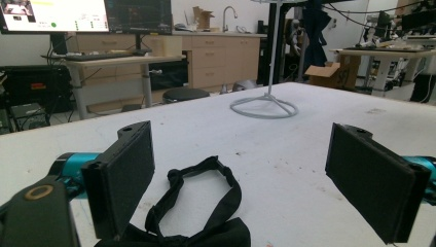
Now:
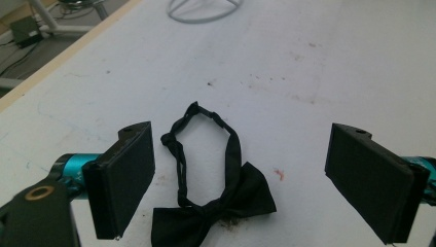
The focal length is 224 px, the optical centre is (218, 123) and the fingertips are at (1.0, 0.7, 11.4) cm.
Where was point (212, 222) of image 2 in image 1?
out of view
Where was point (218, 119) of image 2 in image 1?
[229, 176]
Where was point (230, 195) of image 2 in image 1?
[201, 235]
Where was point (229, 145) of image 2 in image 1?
[227, 196]
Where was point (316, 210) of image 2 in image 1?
out of view
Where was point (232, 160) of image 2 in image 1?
[223, 209]
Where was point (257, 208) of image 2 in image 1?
out of view
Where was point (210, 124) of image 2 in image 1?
[221, 180]
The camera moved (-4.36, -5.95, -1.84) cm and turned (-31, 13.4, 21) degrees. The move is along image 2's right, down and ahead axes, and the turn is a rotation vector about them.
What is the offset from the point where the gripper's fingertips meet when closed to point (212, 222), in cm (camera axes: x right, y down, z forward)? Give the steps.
In image 1: out of view, so can't triangulate
Depth ≈ 17.5 cm
Right of the camera = (x − centre x) × depth ÷ focal length = (212 − 218) × 17.5 ÷ 224 = -0.5 cm
Down from the camera = (y − centre y) × depth ÷ focal length = (222 − 123) × 17.5 ÷ 224 = 7.7 cm
From the fingertips = (right, down, depth) − fingertips = (-0.5, 7.7, 17.5) − (1.0, 0.7, 11.4) = (-1.5, 7.0, 6.1) cm
Would the fingertips close on that exact spot? no
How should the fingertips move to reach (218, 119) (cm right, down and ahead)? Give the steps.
In image 1: (229, 176)
Lens distortion: small
Corrected for the turn = (229, 176) rotated by (31, -13.4, -21) degrees = (172, 56)
Disparity in y = 56 − 119 = -63 px
Pixels from centre = 56 − 123 = -67 px
Depth = (focal length × move down − pixels from centre × move ahead) ÷ disparity = (224 × (-5.95) − (-67) × (-1.84)) ÷ (-63) = (-1332.8 − 123.28) ÷ (-63) = -1456.08 ÷ (-63) = 23.1 cm
Right of the camera = (x − centre x) × depth ÷ focal length = (218 − 218) × 23.1 ÷ 224 = 0.0 cm
Down from the camera = (y − centre y) × depth ÷ focal length = (119 − 123) × 23.1 ÷ 224 = -0.4 cm
From the fingertips = (right, down, depth) − fingertips = (0.0, -0.4, 23.1) − (1.0, 0.7, 11.4) = (-1.0, -1.1, 11.7) cm
Would the fingertips close on that exact spot? no
